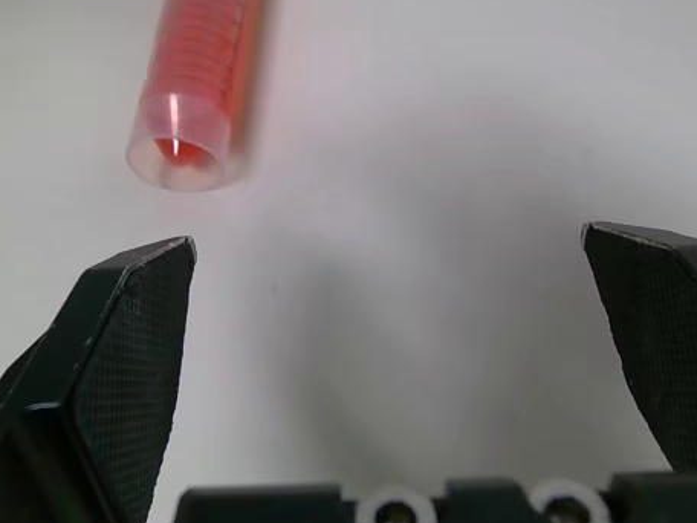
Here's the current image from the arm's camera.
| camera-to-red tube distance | 17.2 cm |
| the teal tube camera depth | no teal tube visible |
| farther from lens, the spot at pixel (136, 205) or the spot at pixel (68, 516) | the spot at pixel (136, 205) |
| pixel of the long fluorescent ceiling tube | no long fluorescent ceiling tube in view |
